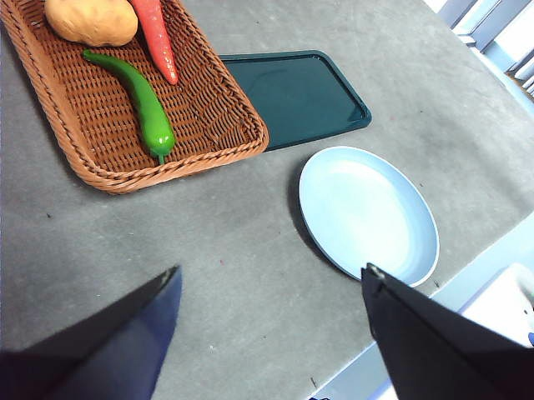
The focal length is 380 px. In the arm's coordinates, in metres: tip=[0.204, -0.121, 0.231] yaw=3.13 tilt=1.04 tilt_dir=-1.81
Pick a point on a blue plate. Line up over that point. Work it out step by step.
Blue plate: at (365, 214)
Where the gripper would land: (172, 393)
Gap right in the image: about 0.211 m
Gap up in the image: about 0.221 m
Image right, in the arm's axes = (cos(yaw), sin(yaw)) = (cos(3.13), sin(3.13)) = (-1.000, 0.012)
Image up, in the arm's axes = (-sin(yaw), cos(yaw)) = (-0.012, -1.000)
Move = gap right * image right + gap up * image up = 0.211 * (-1.000, 0.012) + 0.221 * (-0.012, -1.000) = (-0.214, -0.218) m
New position = tip + move = (0.204, -0.121) + (-0.214, -0.218) = (-0.010, -0.339) m
Distance to move = sqrt((-0.214)^2 + (-0.218)^2) = 0.305 m
Lined up already (within 0.02 m)? 0.305 >= 0.02, so no
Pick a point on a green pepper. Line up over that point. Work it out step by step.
Green pepper: at (158, 137)
Where the gripper would land: (172, 393)
Gap right in the image: about -0.056 m
Gap up in the image: about 0.212 m
Image right, in the arm's axes = (cos(yaw), sin(yaw)) = (cos(3.13), sin(3.13)) = (-1.000, 0.012)
Image up, in the arm's axes = (-sin(yaw), cos(yaw)) = (-0.012, -1.000)
Move = gap right * image right + gap up * image up = -0.056 * (-1.000, 0.012) + 0.212 * (-0.012, -1.000) = (0.053, -0.213) m
New position = tip + move = (0.204, -0.121) + (0.053, -0.213) = (0.257, -0.334) m
Distance to move = sqrt(0.053^2 + (-0.213)^2) = 0.219 m
Lined up already (within 0.02 m)? 0.219 >= 0.02, so no
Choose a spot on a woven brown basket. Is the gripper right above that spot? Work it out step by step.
Woven brown basket: at (219, 129)
Where the gripper would land: (172, 393)
Gap right in the image: about 0.004 m
Gap up in the image: about 0.266 m
Image right, in the arm's axes = (cos(yaw), sin(yaw)) = (cos(3.13), sin(3.13)) = (-1.000, 0.012)
Image up, in the arm's axes = (-sin(yaw), cos(yaw)) = (-0.012, -1.000)
Move = gap right * image right + gap up * image up = 0.004 * (-1.000, 0.012) + 0.266 * (-0.012, -1.000) = (-0.007, -0.266) m
New position = tip + move = (0.204, -0.121) + (-0.007, -0.266) = (0.197, -0.387) m
Distance to move = sqrt((-0.007)^2 + (-0.266)^2) = 0.266 m
Lined up (within 0.02 m)? 0.266 >= 0.02, so no
